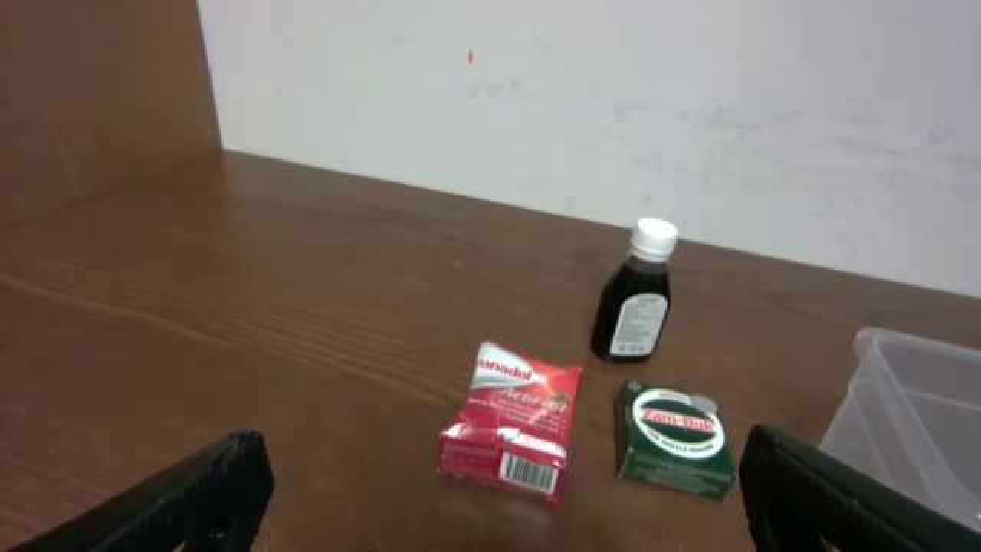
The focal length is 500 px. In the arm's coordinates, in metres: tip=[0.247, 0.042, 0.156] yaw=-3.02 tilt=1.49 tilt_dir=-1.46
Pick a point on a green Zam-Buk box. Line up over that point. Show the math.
Green Zam-Buk box: at (672, 446)
Going straight down, the gripper lands: below the image
Error right in the image ~ 0.121 m
Error up in the image ~ 0.131 m
Image right, in the arm's axes = (cos(yaw), sin(yaw)) = (cos(-3.02), sin(-3.02)) = (-0.993, -0.121)
Image up, in the arm's axes = (-sin(yaw), cos(yaw)) = (0.121, -0.993)
Move = error right * image right + error up * image up = 0.121 * (-0.993, -0.121) + 0.131 * (0.121, -0.993) = (-0.104, -0.145) m
Target = tip + move = (0.247, 0.042) + (-0.104, -0.145) = (0.143, -0.103) m
Length of the move = sqrt((-0.104)**2 + (-0.145)**2) = 0.178 m
Lined up before moving (within 0.02 m)? 0.178 >= 0.02, so no
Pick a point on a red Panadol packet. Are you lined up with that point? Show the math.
Red Panadol packet: at (506, 436)
Going straight down, the gripper lands: below the image
Error right in the image ~ 0.024 m
Error up in the image ~ 0.121 m
Image right, in the arm's axes = (cos(yaw), sin(yaw)) = (cos(-3.02), sin(-3.02)) = (-0.993, -0.121)
Image up, in the arm's axes = (-sin(yaw), cos(yaw)) = (0.121, -0.993)
Move = error right * image right + error up * image up = 0.024 * (-0.993, -0.121) + 0.121 * (0.121, -0.993) = (-0.009, -0.123) m
Target = tip + move = (0.247, 0.042) + (-0.009, -0.123) = (0.238, -0.081) m
Length of the move = sqrt((-0.009)**2 + (-0.123)**2) = 0.123 m
Lined up (within 0.02 m)? 0.123 >= 0.02, so no
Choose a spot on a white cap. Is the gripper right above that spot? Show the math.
White cap: at (655, 232)
Going straight down, the gripper lands: below the image
Error right in the image ~ 0.116 m
Error up in the image ~ 0.240 m
Image right, in the arm's axes = (cos(yaw), sin(yaw)) = (cos(-3.02), sin(-3.02)) = (-0.993, -0.121)
Image up, in the arm's axes = (-sin(yaw), cos(yaw)) = (0.121, -0.993)
Move = error right * image right + error up * image up = 0.116 * (-0.993, -0.121) + 0.240 * (0.121, -0.993) = (-0.086, -0.252) m
Target = tip + move = (0.247, 0.042) + (-0.086, -0.252) = (0.161, -0.210) m
Length of the move = sqrt((-0.086)**2 + (-0.252)**2) = 0.266 m
Lined up (within 0.02 m)? 0.266 >= 0.02, so no
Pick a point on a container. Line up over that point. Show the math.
Container: at (905, 431)
Going straight down, the gripper lands: below the image
Error right in the image ~ 0.191 m
Error up in the image ~ 0.086 m
Image right, in the arm's axes = (cos(yaw), sin(yaw)) = (cos(-3.02), sin(-3.02)) = (-0.993, -0.121)
Image up, in the arm's axes = (-sin(yaw), cos(yaw)) = (0.121, -0.993)
Move = error right * image right + error up * image up = 0.191 * (-0.993, -0.121) + 0.086 * (0.121, -0.993) = (-0.179, -0.109) m
Target = tip + move = (0.247, 0.042) + (-0.179, -0.109) = (0.068, -0.067) m
Length of the move = sqrt((-0.179)**2 + (-0.109)**2) = 0.210 m
Lined up before moving (within 0.02 m)? 0.210 >= 0.02, so no
